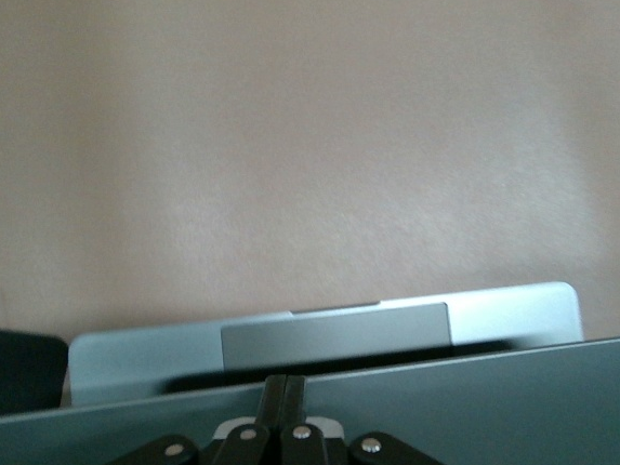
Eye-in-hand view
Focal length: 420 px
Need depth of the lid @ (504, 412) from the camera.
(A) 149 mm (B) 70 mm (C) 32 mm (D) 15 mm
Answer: A
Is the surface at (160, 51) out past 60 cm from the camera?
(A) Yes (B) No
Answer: B
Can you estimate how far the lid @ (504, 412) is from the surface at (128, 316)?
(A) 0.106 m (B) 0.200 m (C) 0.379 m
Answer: B
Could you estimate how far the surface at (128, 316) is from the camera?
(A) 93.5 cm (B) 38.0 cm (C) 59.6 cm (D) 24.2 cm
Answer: D
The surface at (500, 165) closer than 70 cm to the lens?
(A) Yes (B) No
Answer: A
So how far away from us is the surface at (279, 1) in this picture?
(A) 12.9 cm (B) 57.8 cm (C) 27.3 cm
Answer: C
